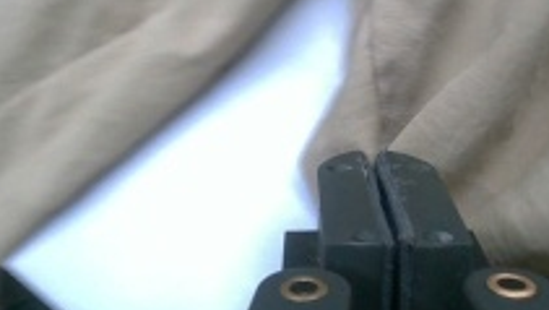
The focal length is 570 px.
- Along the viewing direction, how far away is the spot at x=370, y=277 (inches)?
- Depth: 3.1 in.
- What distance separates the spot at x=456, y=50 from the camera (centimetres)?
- Somewhere near 13.2 cm.
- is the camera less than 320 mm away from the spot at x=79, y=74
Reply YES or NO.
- YES.
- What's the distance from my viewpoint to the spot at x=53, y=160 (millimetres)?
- About 143 mm.
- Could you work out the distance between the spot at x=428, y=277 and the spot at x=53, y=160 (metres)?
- ~0.101 m
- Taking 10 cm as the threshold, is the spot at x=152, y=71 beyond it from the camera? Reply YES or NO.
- YES.
